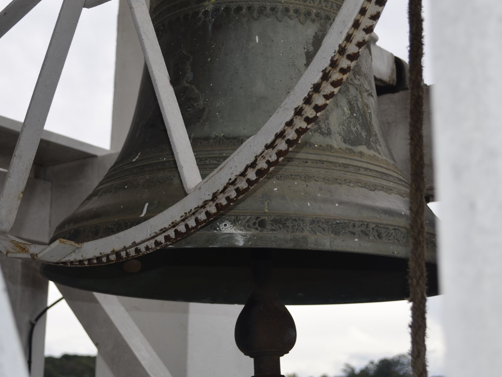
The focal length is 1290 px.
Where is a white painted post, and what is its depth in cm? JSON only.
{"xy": [157, 74], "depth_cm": 255.2}
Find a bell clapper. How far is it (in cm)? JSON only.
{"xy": [265, 327], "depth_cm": 264.8}
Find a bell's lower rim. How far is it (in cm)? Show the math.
Location: (236, 278)
Endpoints: (41, 271), (437, 281)
Size in the image = √((437 − 41)² + (281 − 271)²) = 396 px
Actual size ≈ 92.8 cm
Depth = focal length × actual size / size in the image = 1290 × 92.8 / 396 = 302.3 cm
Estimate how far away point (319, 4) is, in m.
2.806
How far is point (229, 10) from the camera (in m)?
2.776
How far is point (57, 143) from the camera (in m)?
3.844
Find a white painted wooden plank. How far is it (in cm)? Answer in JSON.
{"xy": [42, 99], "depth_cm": 267.9}
